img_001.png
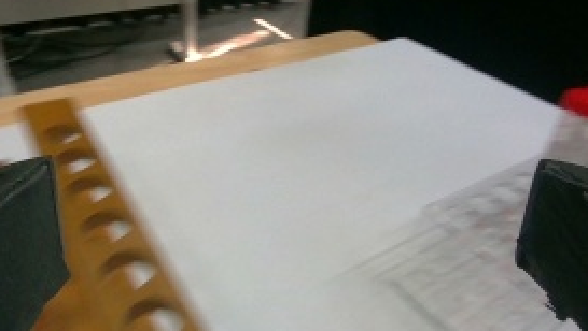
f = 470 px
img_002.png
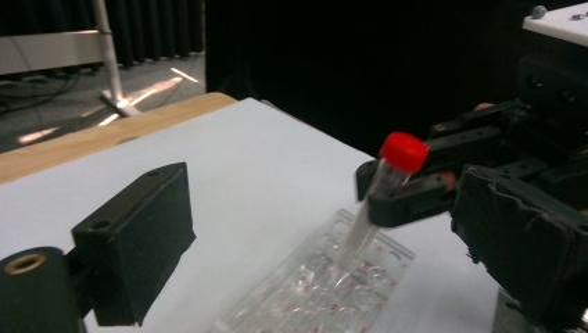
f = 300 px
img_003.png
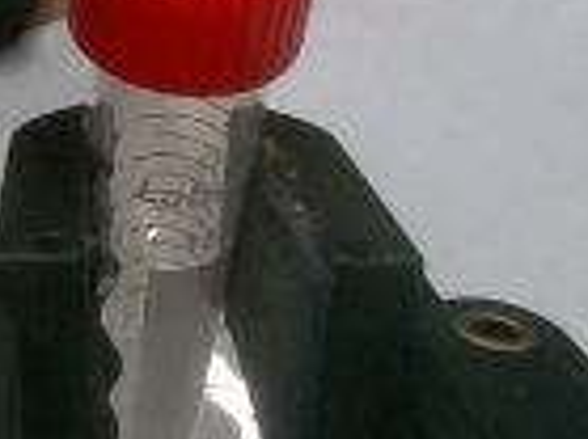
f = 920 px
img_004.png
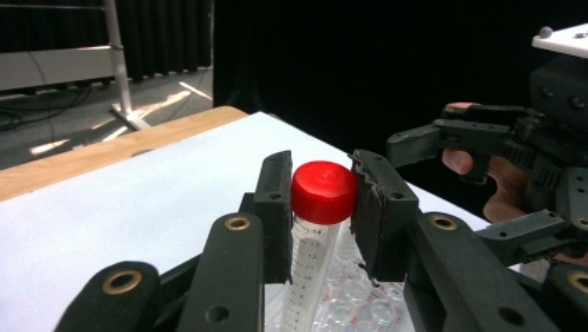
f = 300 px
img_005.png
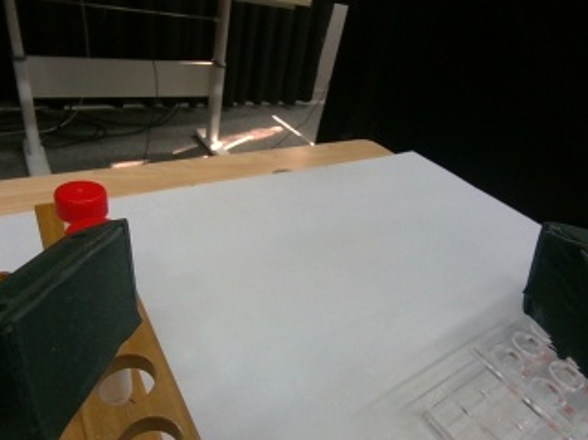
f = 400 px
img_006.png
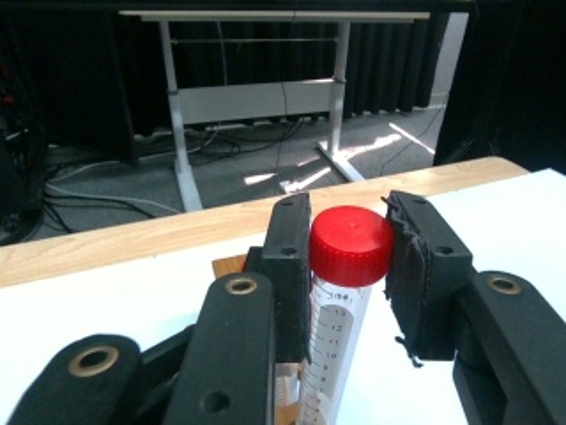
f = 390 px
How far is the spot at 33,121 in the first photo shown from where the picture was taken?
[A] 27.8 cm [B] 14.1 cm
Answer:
A
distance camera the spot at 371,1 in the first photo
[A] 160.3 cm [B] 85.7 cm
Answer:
A
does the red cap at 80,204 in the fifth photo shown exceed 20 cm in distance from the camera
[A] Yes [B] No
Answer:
B
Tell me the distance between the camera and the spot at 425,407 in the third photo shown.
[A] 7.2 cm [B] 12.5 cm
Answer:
A
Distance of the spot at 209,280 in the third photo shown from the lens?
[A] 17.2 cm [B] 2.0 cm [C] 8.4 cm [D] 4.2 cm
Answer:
C
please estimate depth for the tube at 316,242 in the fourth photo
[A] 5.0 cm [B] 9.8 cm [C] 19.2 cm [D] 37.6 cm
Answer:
B
